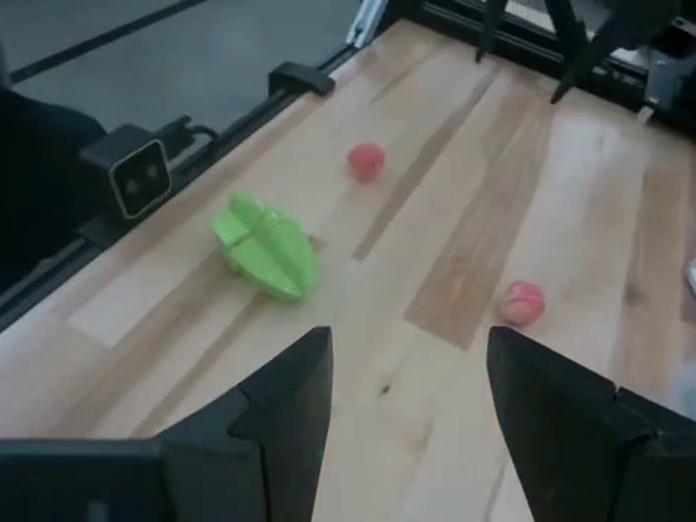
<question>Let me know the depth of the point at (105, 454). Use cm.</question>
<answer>The depth is 3.5 cm.</answer>
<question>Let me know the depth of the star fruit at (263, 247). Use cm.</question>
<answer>The depth is 28.2 cm.</answer>
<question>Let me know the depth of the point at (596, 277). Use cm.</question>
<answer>The depth is 34.8 cm.</answer>
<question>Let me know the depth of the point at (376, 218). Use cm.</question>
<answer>The depth is 35.5 cm.</answer>
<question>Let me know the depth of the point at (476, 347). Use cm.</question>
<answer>The depth is 29.5 cm.</answer>
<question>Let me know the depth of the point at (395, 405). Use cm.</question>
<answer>The depth is 26.4 cm.</answer>
